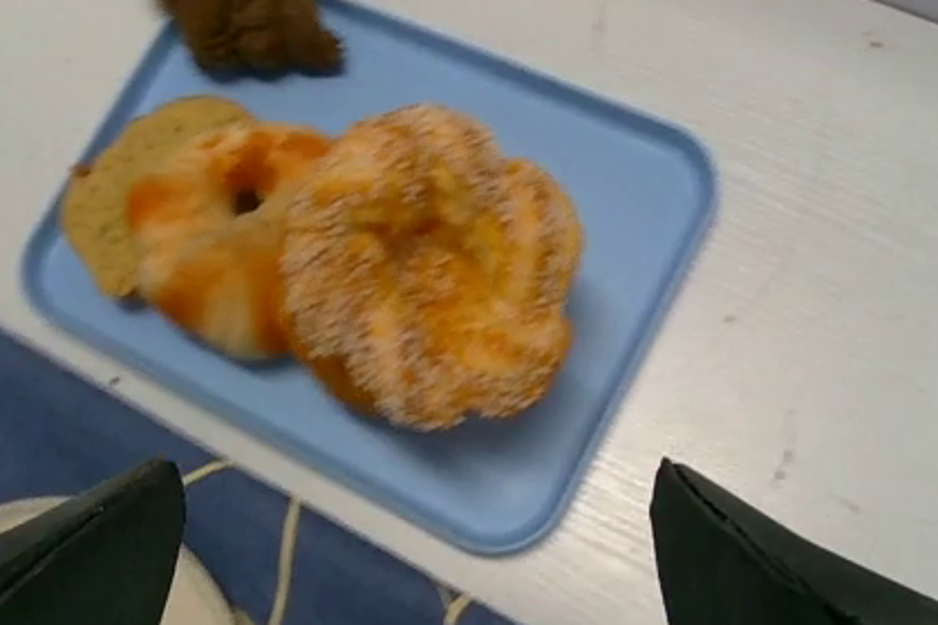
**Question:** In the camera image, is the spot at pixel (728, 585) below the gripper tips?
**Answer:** Yep.

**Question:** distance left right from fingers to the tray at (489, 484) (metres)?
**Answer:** The side offset from the fingertips to the tray at (489, 484) works out to 0.022 m right.

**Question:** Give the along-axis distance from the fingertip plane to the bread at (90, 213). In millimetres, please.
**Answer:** The forward distance from the fingertips along the tool axis to the bread at (90, 213) is 256 mm.

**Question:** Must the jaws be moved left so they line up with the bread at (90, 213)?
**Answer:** yep

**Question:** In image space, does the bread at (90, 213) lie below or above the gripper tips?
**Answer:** In the image, the bread at (90, 213) is above the gripper tips.

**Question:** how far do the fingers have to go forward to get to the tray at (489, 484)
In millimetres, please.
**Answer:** The remaining forward travel before the fingers are even with the tray at (489, 484) is 133 mm.

